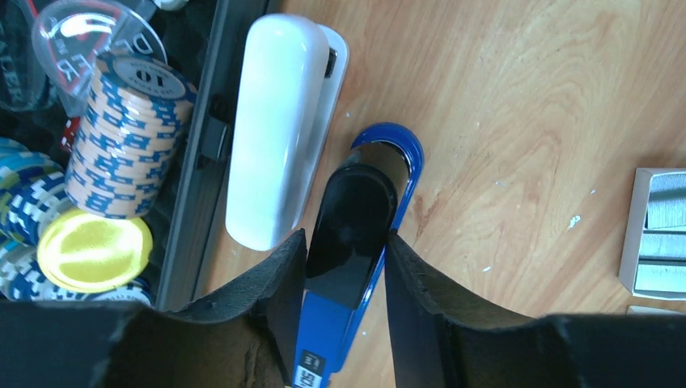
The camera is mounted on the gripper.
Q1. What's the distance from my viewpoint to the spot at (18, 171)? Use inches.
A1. Roughly 6.9 inches

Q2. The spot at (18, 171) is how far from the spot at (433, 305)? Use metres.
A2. Roughly 0.215 metres

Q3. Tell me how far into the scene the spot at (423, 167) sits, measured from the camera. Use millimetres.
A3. Roughly 168 millimetres

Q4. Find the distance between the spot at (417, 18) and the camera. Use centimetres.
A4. Roughly 15.5 centimetres

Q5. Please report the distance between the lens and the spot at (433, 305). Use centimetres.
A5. Roughly 7.5 centimetres

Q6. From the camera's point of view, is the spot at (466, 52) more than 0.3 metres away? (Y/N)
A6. N

